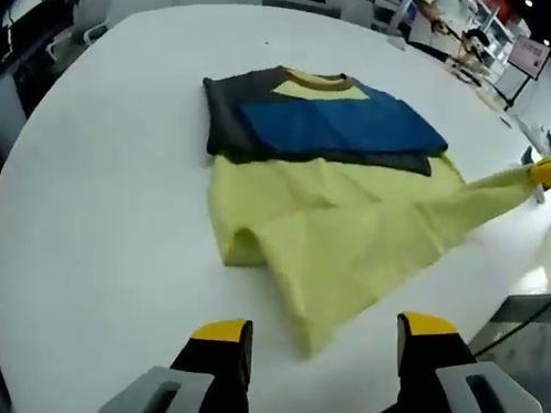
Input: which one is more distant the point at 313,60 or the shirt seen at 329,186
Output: point at 313,60
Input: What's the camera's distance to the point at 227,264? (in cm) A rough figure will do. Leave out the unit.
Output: 16
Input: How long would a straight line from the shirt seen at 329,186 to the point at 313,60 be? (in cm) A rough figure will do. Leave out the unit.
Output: 33
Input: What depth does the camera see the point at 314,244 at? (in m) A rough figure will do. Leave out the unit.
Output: 0.18
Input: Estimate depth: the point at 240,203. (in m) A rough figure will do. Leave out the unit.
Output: 0.19
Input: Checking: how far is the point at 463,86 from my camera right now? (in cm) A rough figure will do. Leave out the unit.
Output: 77
